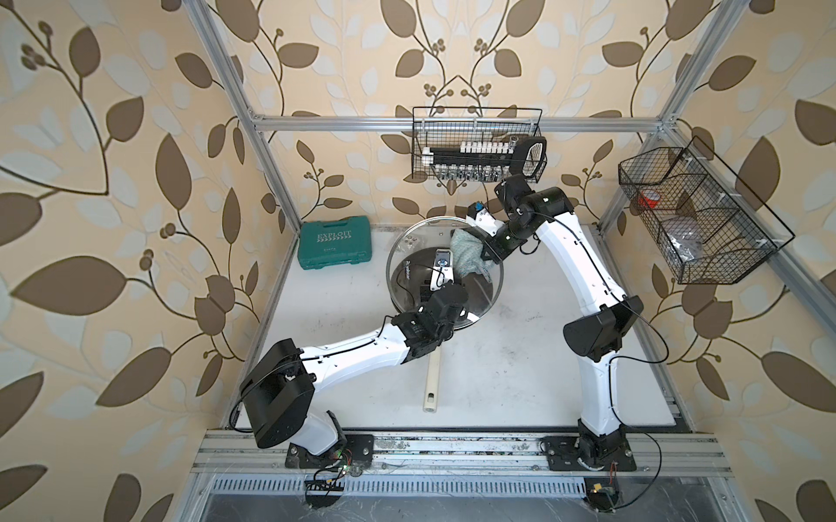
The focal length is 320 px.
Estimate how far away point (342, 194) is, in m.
1.146
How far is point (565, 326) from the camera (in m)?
0.598
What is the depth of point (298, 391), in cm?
41.5
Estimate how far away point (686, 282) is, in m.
0.876
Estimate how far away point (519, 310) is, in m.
1.001
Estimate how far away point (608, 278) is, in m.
0.542
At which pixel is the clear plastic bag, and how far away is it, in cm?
(688, 245), 73.7 cm
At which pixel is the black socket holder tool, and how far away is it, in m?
(521, 157), 0.851 m
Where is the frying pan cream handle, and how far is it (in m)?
(434, 363), 0.789 m
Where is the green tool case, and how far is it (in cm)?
(348, 239), 112.5 cm
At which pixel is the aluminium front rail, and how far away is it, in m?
(223, 452), 0.765 m
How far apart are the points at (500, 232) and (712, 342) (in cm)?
60.6
